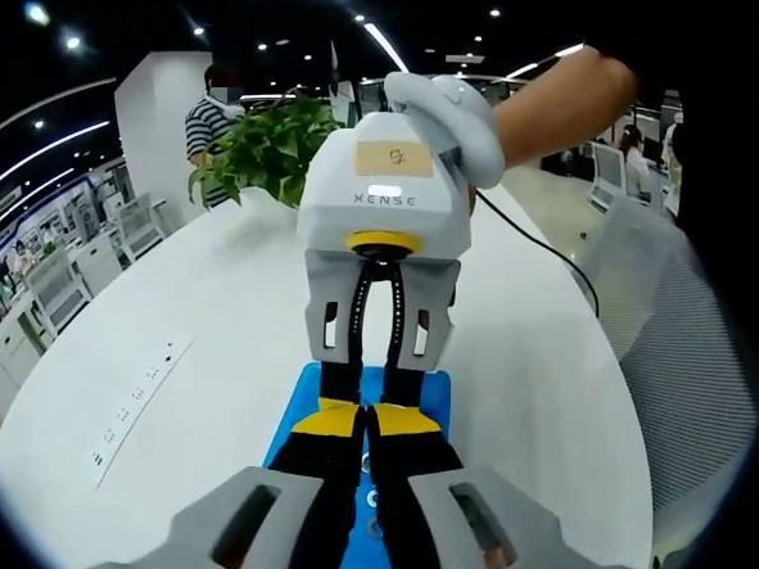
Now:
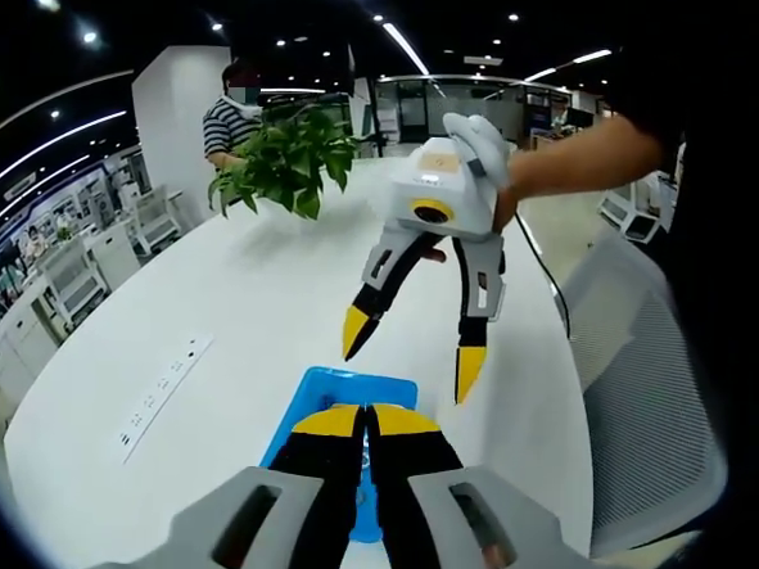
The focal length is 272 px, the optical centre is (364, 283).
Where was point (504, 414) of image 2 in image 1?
[547, 402]
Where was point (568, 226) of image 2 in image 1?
[558, 218]
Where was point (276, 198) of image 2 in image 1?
[261, 184]
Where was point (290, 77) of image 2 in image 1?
[272, 83]
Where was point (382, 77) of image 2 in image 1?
[363, 80]
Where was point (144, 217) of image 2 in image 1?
[128, 227]
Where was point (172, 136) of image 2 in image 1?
[155, 144]
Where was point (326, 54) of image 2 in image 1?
[308, 57]
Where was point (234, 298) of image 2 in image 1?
[216, 295]
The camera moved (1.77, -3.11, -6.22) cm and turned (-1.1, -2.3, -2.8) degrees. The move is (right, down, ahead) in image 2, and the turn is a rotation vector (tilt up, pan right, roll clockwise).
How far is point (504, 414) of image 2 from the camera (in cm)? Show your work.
In image 1: (547, 402)
Lens distortion: too large to triangulate
Depth by eye ≈ 25.8 cm
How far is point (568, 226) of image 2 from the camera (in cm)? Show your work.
In image 1: (558, 218)
Lens distortion: too large to triangulate
Depth by eye ≈ 239.4 cm
